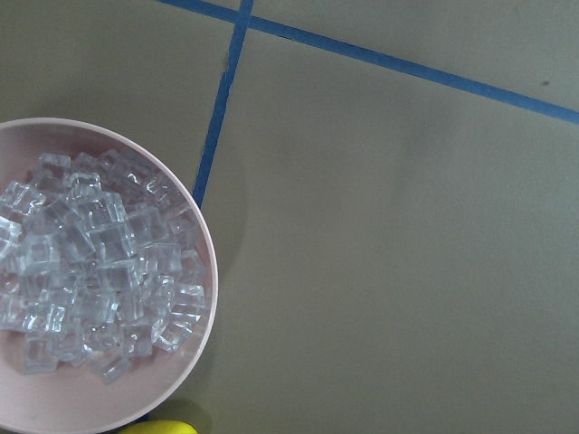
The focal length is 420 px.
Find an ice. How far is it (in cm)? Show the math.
Location: (39, 362)
Endpoints: (41, 334), (41, 372)
Size in pixels = 372 - 334 = 38 px
Real size ≈ 2.9 cm
Distance from the camera = focal length · real size / size in pixels = 420 · 2.9 / 38 = 32.1 cm
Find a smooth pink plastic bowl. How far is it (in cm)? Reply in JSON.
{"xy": [65, 401], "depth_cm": 29.6}
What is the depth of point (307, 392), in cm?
37.2
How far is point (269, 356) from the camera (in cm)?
36.8
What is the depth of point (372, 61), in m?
0.349
